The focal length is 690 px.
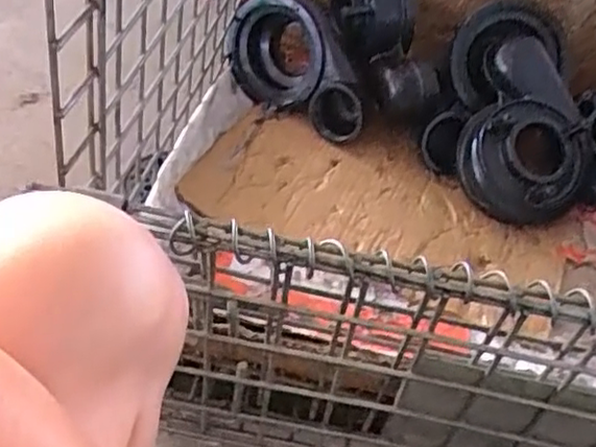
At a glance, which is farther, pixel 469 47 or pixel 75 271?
pixel 469 47

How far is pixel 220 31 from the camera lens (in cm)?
81.3

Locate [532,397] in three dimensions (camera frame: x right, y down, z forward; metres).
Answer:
(0.164, 0.121, 0.485)

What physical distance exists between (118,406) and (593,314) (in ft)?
0.920

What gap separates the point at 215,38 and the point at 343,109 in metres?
0.173

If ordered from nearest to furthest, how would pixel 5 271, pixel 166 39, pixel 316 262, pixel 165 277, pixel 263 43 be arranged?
pixel 5 271
pixel 165 277
pixel 316 262
pixel 166 39
pixel 263 43

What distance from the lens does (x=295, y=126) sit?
86.6 cm

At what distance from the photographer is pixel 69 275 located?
0.303 meters

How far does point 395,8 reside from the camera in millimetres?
792

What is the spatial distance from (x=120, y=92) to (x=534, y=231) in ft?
1.646

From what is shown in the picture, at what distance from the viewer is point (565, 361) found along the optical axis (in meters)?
0.461

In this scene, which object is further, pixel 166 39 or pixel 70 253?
pixel 166 39

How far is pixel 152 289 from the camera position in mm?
323

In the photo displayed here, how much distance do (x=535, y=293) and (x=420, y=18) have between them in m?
0.541

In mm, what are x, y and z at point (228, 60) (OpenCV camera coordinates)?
(-92, -214, 895)

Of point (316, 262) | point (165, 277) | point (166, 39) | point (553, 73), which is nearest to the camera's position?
point (165, 277)

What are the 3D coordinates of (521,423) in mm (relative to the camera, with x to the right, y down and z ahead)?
(163, 146, 507)

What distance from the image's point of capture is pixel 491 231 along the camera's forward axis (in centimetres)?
77.4

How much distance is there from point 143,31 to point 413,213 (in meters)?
0.393

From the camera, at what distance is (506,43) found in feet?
2.653

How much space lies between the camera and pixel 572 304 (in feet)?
1.386

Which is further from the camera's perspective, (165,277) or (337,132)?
(337,132)

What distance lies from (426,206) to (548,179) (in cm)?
13.3
